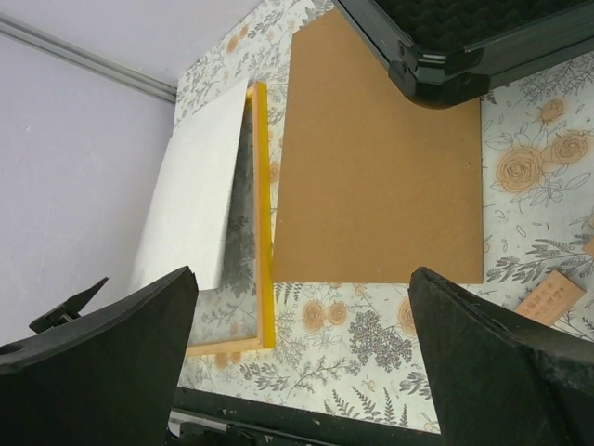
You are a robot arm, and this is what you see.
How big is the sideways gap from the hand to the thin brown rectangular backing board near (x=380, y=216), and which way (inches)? It's 3.5 inches right.
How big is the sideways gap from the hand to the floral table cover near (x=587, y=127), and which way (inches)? It's 9.3 inches right.
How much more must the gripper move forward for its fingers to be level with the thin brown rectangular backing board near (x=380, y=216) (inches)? About 8.8 inches, forward only.
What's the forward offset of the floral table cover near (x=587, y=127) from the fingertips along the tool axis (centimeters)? 19.2 centimeters.
